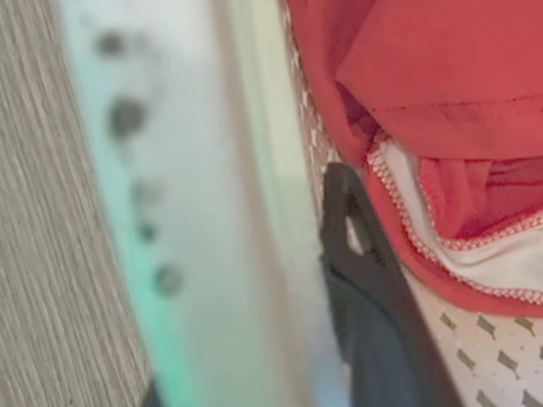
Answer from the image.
Is the gap between the camera and the point at x=365, y=82 smaller than 300mm? Return a boolean. true
Please estimate how far the point at x=45, y=284 lies from the point at x=45, y=228. Measure in mm. Roughly is fine. Just the number. 23
what's the real distance the point at x=92, y=260 to the point at x=103, y=377
Measure in mm. Roughly is fine. Just the number. 50
How far off is the point at x=507, y=343 from the point at x=537, y=148? Measure in mm. Roughly is fine. Just the number. 54
Let me know the depth of the point at x=507, y=343. Measure in mm. Roughly is fine. Just the number. 156
